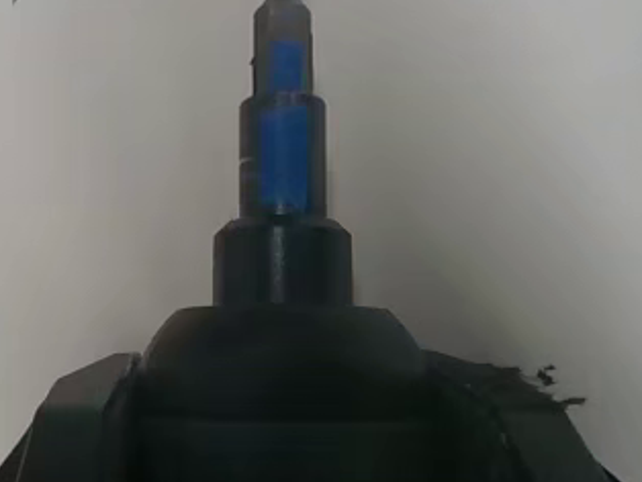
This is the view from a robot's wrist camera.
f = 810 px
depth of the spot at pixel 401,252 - 10.3 cm.
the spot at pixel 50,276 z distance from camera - 11.8 cm.
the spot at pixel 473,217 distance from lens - 10.2 cm.
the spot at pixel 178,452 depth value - 7.8 cm.
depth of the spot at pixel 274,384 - 7.9 cm.
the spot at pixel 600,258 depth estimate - 9.9 cm.
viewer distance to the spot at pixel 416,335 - 10.2 cm.
